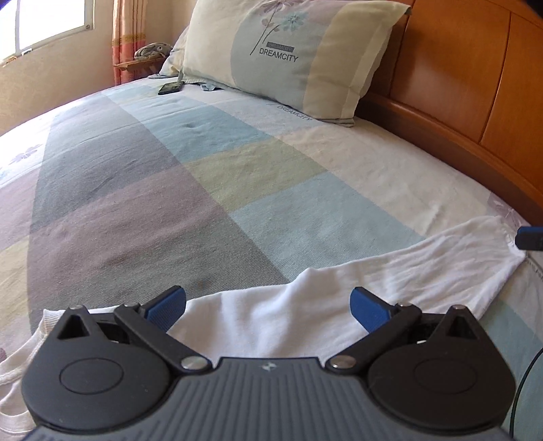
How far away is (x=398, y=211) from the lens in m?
0.31

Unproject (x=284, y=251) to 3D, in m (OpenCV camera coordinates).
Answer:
(0.015, 0.021, 0.245)

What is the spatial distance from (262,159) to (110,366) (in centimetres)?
35.0

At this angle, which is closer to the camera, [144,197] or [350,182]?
[144,197]

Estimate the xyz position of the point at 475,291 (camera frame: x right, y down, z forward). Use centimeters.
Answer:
(23.4, 7.1, 21.1)

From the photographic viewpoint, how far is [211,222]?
26.3cm

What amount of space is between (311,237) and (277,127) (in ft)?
0.96

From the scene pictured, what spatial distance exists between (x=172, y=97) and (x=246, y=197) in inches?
21.97

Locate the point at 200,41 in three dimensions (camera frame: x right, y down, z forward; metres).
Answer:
(-0.211, -0.575, 0.598)

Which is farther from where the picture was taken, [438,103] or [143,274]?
[438,103]

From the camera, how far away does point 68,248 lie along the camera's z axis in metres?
0.21

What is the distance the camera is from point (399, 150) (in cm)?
46.9

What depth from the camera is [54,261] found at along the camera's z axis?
0.642ft

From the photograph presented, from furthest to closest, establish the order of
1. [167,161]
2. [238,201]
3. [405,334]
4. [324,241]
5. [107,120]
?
1. [107,120]
2. [167,161]
3. [238,201]
4. [324,241]
5. [405,334]

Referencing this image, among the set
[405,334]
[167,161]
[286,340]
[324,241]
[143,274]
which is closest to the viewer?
[405,334]

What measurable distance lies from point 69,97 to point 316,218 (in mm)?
2171

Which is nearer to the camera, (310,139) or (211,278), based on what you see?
(211,278)

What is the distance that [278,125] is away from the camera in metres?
0.48

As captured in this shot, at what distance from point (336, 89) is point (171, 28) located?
2001 millimetres

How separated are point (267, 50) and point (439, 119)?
1.419 ft

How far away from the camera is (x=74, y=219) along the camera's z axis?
24.3cm

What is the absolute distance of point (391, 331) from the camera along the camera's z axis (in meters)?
0.07

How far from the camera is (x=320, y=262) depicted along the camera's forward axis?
24.0 centimetres
